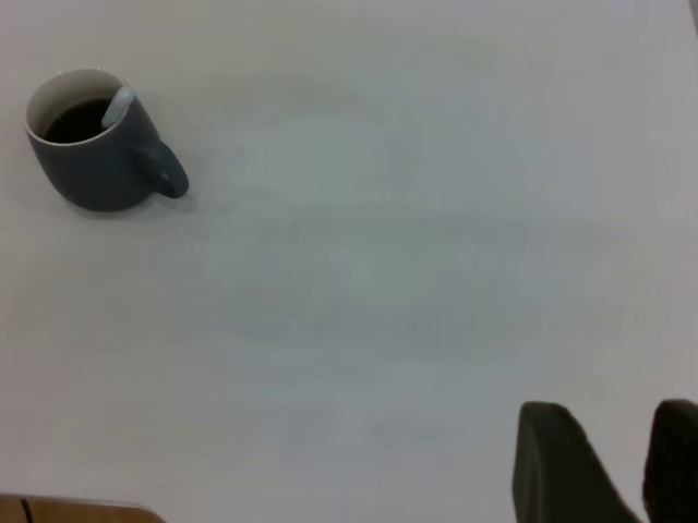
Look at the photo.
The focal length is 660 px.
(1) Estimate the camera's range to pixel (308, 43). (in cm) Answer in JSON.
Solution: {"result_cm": 74.5}
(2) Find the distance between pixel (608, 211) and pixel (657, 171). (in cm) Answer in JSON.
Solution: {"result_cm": 7.6}
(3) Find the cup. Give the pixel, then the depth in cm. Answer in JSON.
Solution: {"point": [93, 169], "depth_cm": 56.4}
